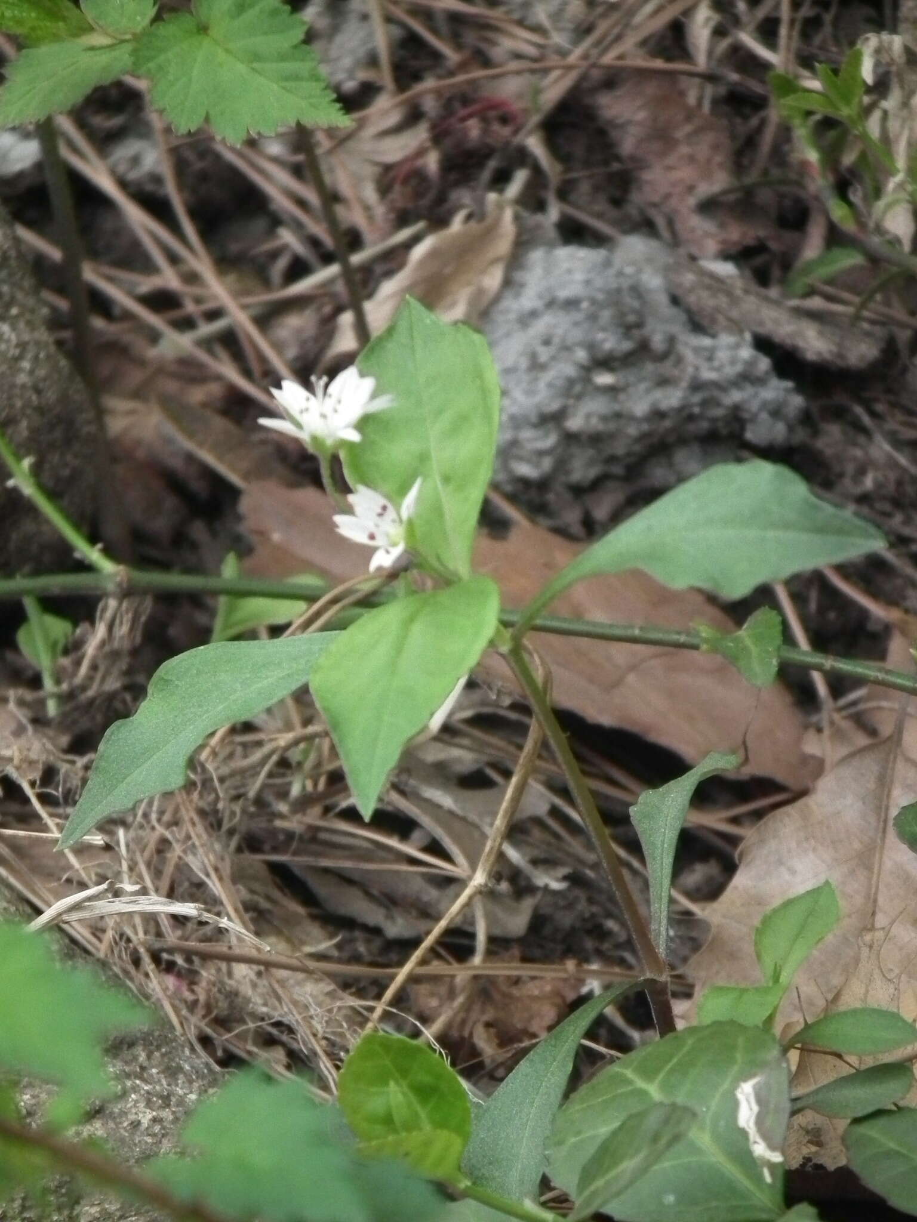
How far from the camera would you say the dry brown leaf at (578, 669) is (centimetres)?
29.0
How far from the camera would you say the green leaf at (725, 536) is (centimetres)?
18.8
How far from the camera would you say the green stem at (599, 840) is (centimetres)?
21.8
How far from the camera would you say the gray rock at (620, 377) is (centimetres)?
31.4
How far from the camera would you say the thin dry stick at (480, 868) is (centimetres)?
24.3
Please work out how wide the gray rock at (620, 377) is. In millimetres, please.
48
